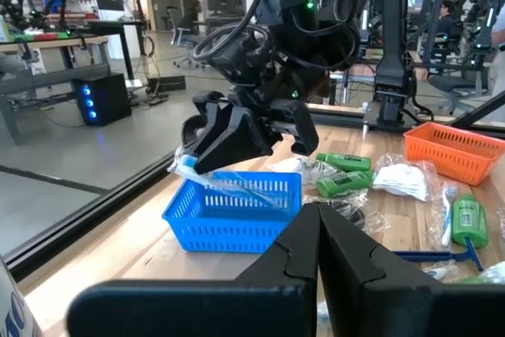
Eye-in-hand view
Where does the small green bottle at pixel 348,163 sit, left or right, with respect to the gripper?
Pretty sure it's right.
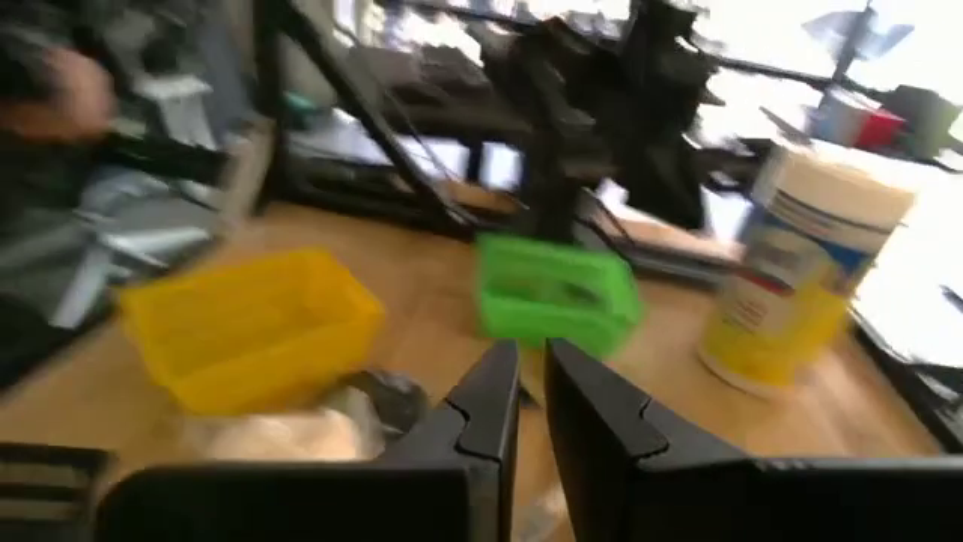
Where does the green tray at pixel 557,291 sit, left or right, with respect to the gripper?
Pretty sure it's right.
